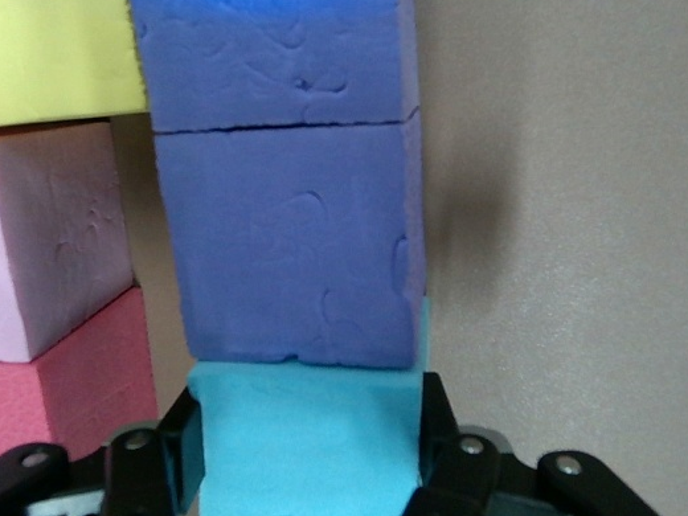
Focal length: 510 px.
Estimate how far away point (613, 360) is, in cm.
16.9
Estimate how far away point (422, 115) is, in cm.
16.1
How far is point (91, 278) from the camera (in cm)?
16.7
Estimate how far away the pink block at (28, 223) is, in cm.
14.0
